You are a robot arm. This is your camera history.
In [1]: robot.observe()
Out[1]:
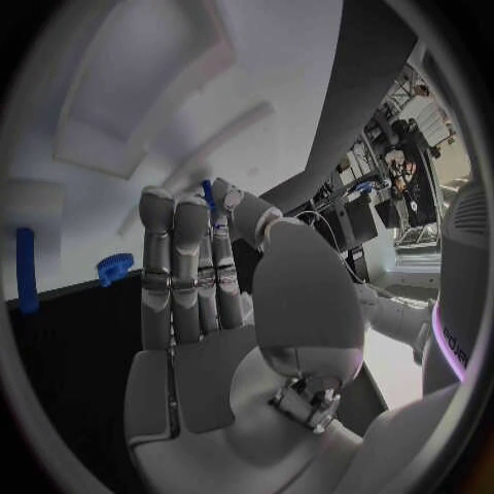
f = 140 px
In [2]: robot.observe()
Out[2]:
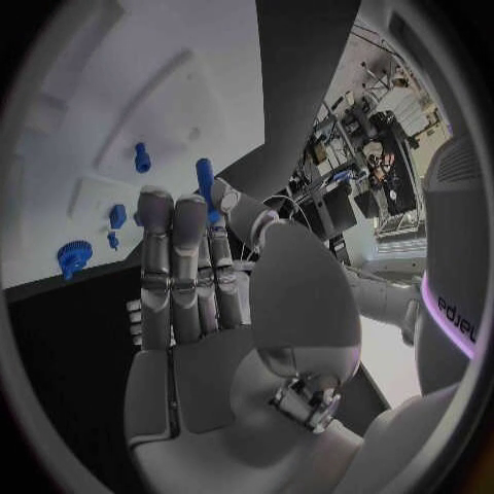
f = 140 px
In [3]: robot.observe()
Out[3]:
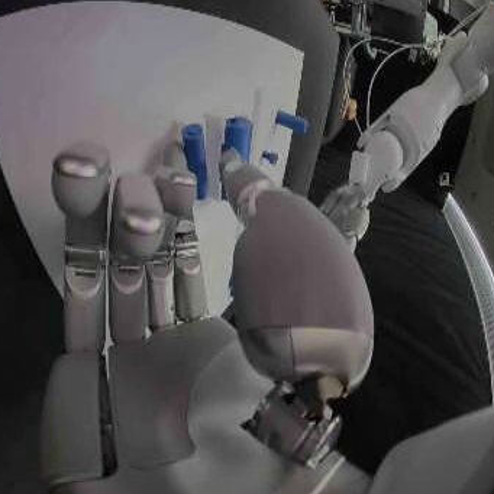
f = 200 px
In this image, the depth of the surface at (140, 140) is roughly 10.7 cm.
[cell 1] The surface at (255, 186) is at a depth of 19.2 cm.
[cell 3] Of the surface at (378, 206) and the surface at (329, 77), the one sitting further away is the surface at (378, 206).
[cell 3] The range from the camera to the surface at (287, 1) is 17.6 cm.
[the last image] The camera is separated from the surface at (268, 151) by 27.4 cm.
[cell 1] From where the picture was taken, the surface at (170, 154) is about 7.8 cm away.
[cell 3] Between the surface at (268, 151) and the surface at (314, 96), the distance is 27.1 cm.
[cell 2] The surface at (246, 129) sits 15.8 cm from the camera.
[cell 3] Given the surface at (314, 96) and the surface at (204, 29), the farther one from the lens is the surface at (314, 96).
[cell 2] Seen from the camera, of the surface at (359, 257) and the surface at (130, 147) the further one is the surface at (359, 257).
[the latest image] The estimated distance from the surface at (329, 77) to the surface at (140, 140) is 62.4 cm.
